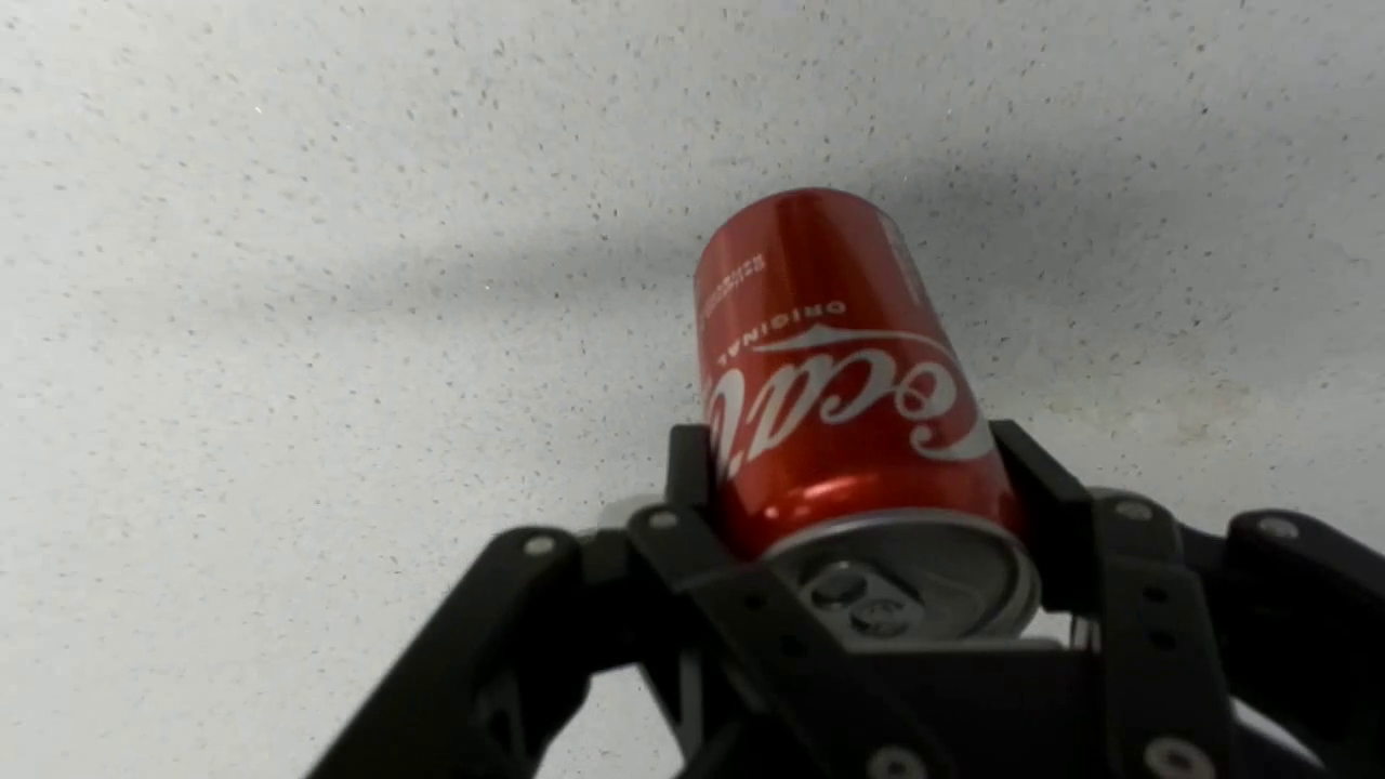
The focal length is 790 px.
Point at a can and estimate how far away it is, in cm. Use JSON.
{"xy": [868, 501], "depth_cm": 12.3}
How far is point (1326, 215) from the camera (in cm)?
34.1
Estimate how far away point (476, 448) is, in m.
0.381
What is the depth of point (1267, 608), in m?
0.112
